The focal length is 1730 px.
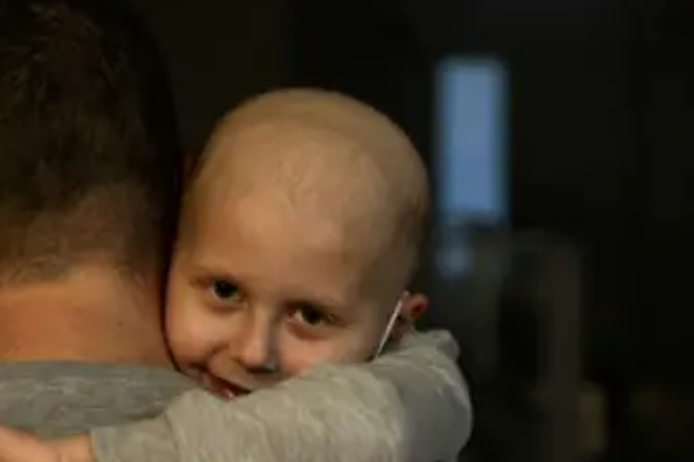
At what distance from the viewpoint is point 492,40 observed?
329cm

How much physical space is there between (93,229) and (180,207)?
0.33 feet

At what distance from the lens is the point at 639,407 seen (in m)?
3.25

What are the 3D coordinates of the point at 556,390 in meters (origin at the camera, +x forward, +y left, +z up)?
(3.14, -0.38, -0.29)

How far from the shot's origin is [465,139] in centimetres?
331

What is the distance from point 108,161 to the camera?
0.82 meters

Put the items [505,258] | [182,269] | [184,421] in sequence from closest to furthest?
[184,421] < [182,269] < [505,258]

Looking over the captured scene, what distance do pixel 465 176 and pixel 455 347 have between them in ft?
7.74

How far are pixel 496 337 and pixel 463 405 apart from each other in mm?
2263

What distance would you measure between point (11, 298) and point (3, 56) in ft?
0.39

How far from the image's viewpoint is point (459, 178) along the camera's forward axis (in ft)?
10.9

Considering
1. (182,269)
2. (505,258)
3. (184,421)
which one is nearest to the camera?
(184,421)

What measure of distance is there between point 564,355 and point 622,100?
1.64 feet

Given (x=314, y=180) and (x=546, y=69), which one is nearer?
(x=314, y=180)

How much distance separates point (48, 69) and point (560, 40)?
8.24 feet

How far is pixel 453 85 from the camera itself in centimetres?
331

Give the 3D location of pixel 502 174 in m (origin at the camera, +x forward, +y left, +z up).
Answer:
(3.29, -0.30, 0.11)

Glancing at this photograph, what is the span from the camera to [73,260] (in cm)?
81

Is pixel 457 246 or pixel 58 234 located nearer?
pixel 58 234

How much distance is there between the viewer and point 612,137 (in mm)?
3247

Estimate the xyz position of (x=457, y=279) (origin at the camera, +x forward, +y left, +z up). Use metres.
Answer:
(3.15, -0.20, -0.09)

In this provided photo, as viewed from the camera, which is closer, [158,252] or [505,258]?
[158,252]

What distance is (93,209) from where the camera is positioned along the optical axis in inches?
32.2
